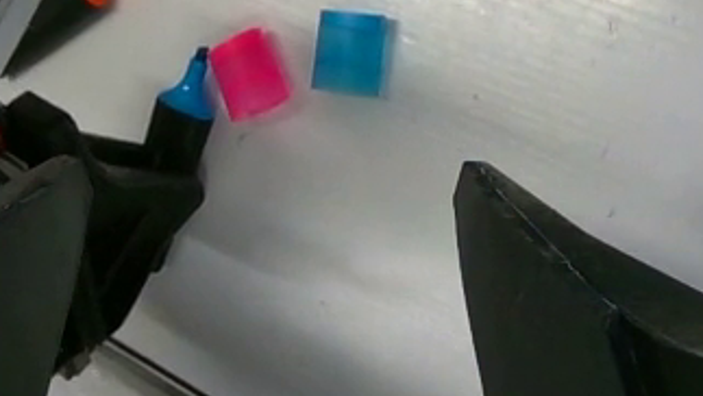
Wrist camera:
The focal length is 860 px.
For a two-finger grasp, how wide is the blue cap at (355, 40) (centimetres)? Roughly 2.7cm.
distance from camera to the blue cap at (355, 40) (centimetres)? 31.6cm, roughly.
